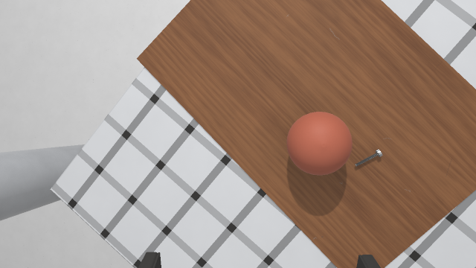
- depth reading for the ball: 23.8 centimeters
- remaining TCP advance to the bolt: 16.0 centimeters
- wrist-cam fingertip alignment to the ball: 5.6 centimeters right and 0.8 centimeters up
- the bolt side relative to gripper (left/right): right
